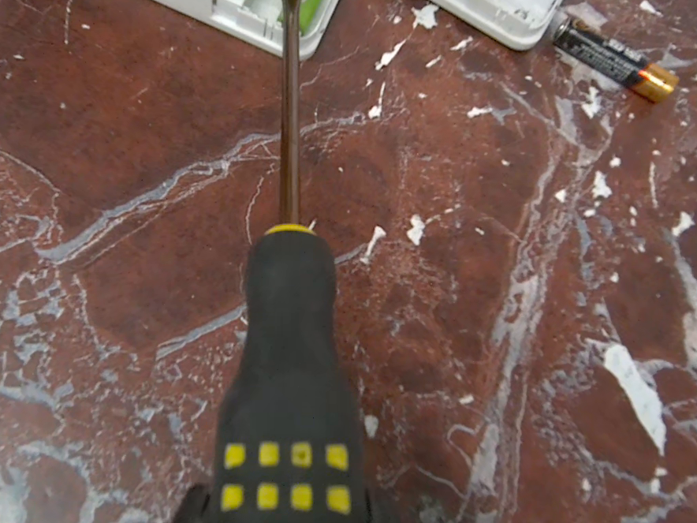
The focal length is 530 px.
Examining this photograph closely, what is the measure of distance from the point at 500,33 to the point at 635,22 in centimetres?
6.3

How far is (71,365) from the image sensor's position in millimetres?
133

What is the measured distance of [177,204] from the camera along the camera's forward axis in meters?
0.152

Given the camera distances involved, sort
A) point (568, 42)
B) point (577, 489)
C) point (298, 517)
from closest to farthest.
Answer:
point (298, 517)
point (577, 489)
point (568, 42)

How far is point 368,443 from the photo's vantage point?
5.75 inches

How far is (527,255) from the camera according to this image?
17.4 cm

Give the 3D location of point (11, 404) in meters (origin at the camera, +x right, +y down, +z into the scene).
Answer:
(-0.084, 0.033, 0.127)

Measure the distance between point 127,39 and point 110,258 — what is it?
73mm

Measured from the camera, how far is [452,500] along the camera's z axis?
146 millimetres

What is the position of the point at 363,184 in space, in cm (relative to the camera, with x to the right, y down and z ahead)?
(0.4, -2.3, 16.9)

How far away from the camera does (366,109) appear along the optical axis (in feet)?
0.584

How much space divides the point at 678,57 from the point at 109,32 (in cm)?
21.3

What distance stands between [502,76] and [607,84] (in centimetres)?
4.1

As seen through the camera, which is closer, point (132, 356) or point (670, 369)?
point (132, 356)

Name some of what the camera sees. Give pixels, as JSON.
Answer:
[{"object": "black-and-yellow screwdriver", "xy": [289, 355]}]

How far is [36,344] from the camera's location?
132 millimetres

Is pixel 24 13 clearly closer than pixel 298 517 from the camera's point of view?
No

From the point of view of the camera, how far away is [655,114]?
205 millimetres
